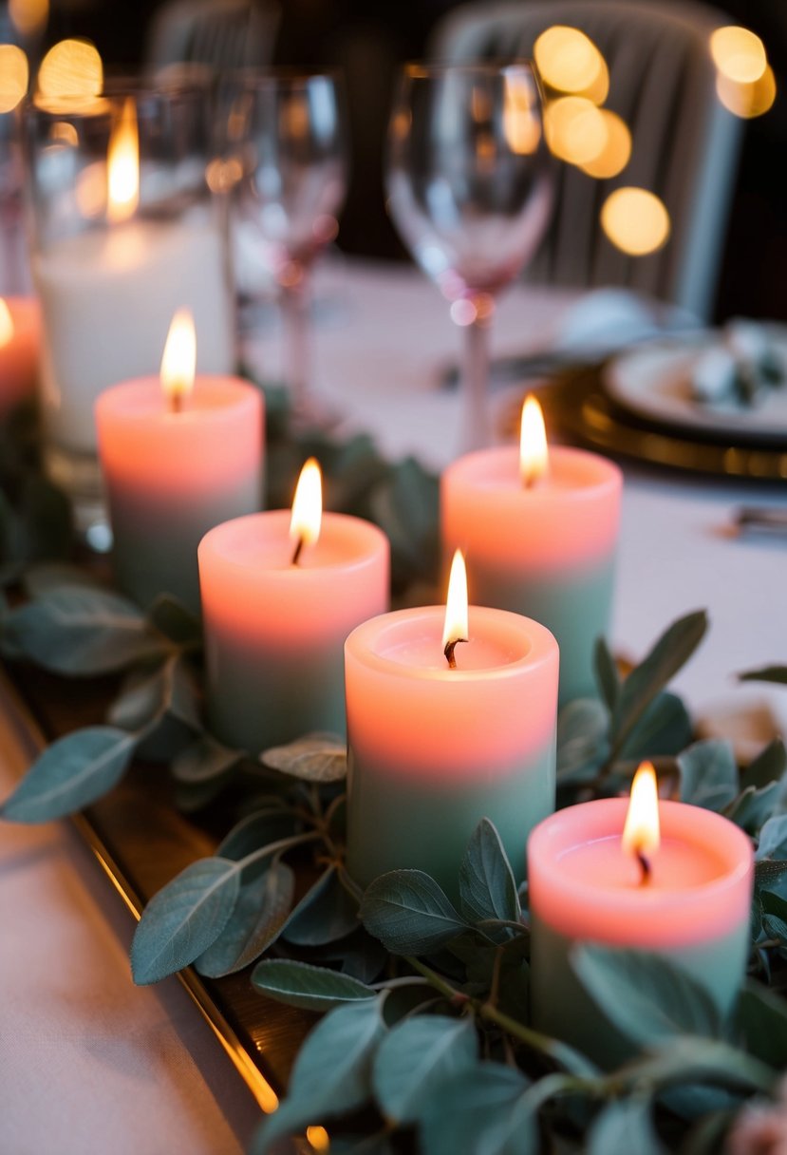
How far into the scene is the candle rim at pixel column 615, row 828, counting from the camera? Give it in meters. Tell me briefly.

0.621 metres.

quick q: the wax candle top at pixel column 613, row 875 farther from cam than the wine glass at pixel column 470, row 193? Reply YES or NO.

NO

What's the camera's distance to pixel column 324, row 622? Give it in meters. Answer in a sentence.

I'd say 0.725 metres.

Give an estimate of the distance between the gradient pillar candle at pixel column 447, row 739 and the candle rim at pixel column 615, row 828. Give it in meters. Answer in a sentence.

I'd say 0.064 metres.

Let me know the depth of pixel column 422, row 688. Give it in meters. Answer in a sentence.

It's roughly 0.641 metres from the lens.

